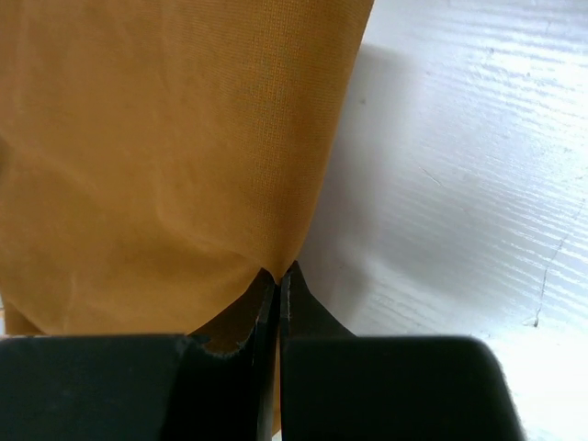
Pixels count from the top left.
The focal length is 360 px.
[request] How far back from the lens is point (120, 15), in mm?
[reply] Roughly 179 millimeters.
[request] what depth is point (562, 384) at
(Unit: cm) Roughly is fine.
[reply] I'd say 15 centimeters.
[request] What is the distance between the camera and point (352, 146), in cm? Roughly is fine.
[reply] Its depth is about 18 centimeters.
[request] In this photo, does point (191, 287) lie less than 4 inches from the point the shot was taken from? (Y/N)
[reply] N.
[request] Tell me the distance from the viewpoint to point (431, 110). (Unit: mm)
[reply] Around 156 millimeters.
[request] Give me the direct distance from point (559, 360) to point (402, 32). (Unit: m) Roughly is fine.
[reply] I get 0.15 meters.
